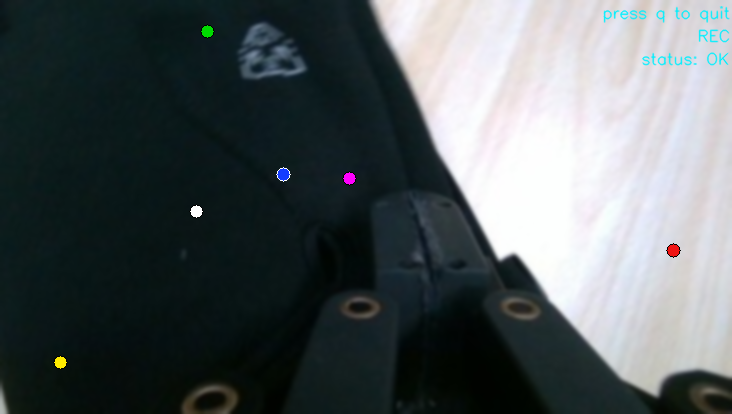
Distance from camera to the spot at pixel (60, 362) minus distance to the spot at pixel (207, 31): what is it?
-3.2 cm
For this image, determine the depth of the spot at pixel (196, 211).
9.7 cm
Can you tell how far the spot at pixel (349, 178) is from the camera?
10.8 cm
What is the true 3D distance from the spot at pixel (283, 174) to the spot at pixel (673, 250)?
11.8 cm
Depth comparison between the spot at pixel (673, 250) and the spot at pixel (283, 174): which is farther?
The spot at pixel (673, 250)
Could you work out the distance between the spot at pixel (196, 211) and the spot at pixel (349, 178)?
3.4 cm
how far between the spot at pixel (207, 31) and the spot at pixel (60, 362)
7.9 cm
